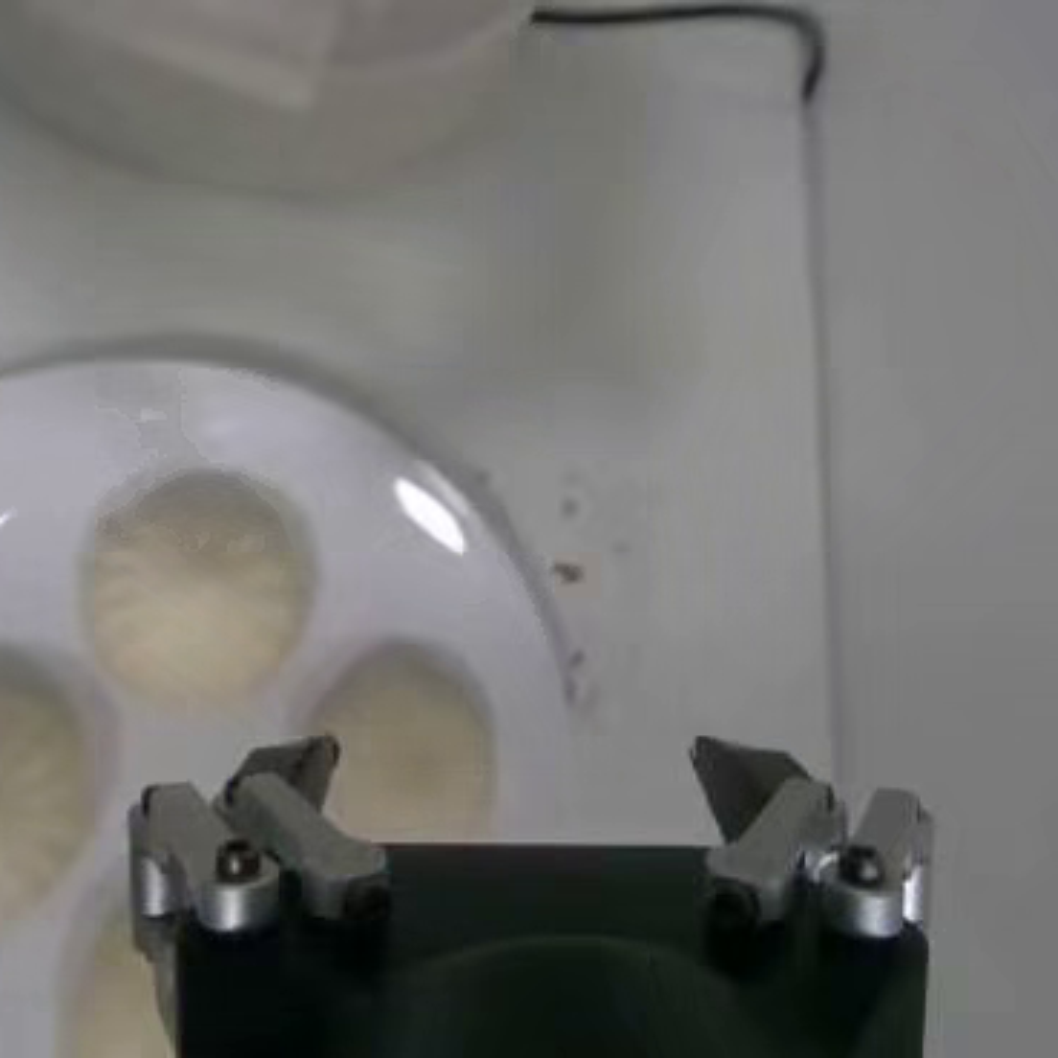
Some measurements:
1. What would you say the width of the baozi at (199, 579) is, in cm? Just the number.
8.6
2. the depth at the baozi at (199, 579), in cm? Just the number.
36.4
